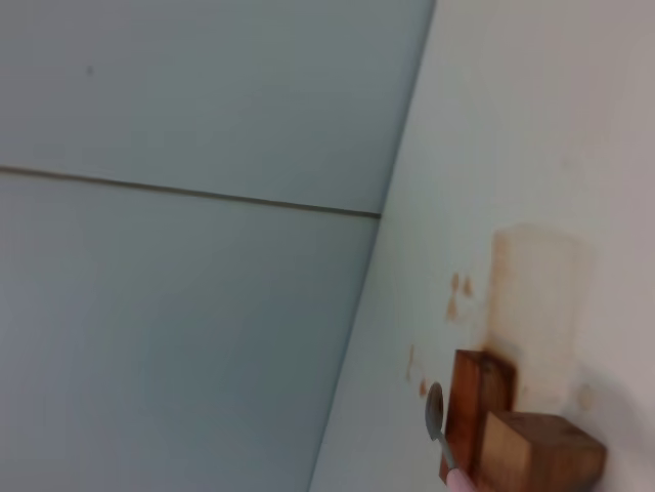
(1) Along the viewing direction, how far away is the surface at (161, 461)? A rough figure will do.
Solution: It's 56 centimeters away.
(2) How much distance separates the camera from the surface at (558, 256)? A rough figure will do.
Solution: Around 25 centimeters.
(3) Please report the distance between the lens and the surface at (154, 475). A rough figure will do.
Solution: Roughly 56 centimeters.
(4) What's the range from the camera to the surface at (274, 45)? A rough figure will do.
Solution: It's about 42 centimeters away.
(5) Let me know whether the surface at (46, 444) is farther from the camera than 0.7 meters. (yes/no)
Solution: No
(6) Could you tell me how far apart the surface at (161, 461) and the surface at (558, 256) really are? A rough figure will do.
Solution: Roughly 43 centimeters.
